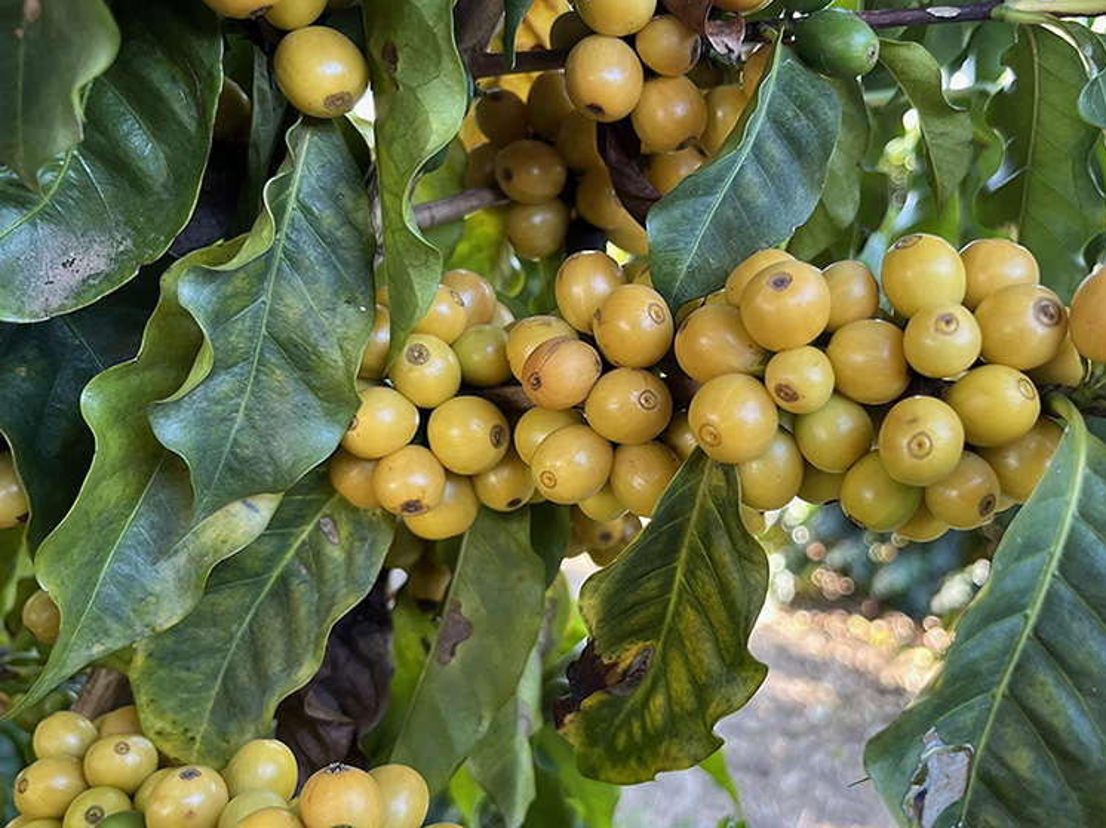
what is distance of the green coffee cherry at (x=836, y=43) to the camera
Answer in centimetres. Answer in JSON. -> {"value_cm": 22.8}
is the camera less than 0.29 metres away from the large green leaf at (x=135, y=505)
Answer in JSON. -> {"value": true}
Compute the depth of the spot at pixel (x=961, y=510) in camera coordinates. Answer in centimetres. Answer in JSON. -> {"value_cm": 20.7}
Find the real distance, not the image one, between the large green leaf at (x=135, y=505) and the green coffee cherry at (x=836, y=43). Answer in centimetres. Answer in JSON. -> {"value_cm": 13.2}
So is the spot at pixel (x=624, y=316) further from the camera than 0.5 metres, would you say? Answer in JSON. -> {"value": false}
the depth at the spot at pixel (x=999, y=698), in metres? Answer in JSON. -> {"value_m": 0.191}
